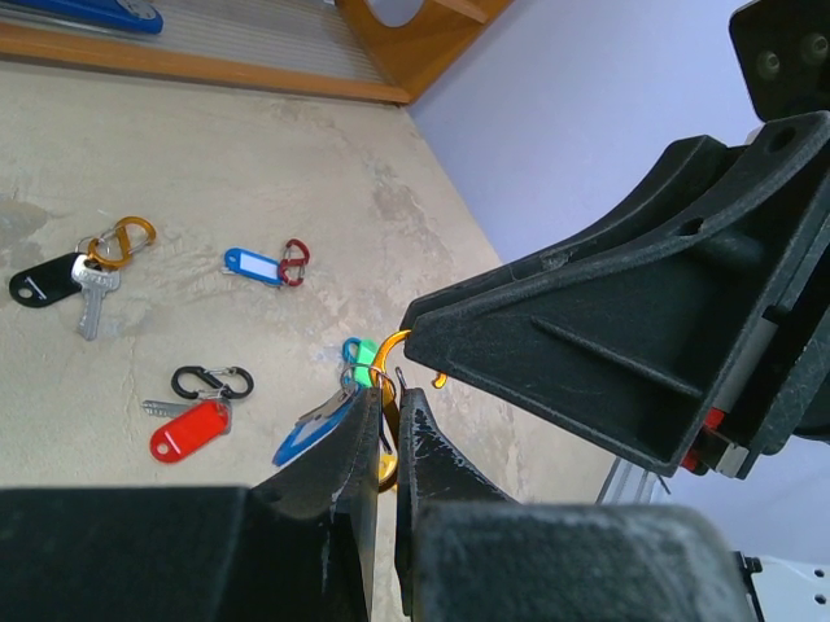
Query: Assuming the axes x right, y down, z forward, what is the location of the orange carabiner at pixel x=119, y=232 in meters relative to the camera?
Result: (-0.192, -0.053, 0.318)
